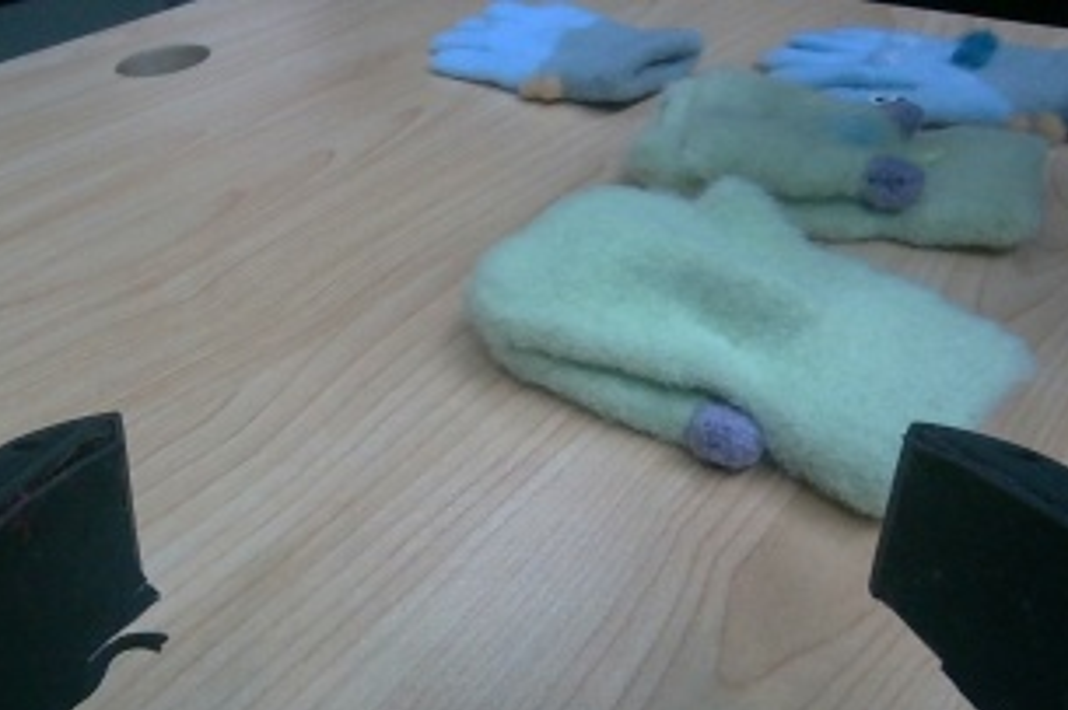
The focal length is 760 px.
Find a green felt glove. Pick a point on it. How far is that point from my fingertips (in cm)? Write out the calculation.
Where the fingertips would meet: pixel (498, 470), depth ≈ 11.4 cm
Green felt glove: pixel (873, 180), depth ≈ 21.4 cm
Forward = object depth - fingertip depth = 21.4 - 11.4 = 10.0 cm
Right of the fingertips ≈ 11.5 cm
Down from the fingertips ≈ -7.6 cm
Distance = √(forward² + right² + down²) = √(10.0² + 11.5² + (-7.6)²) = 17.0 cm
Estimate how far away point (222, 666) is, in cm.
13.7
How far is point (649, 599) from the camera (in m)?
0.14
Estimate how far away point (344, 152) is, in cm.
29.7
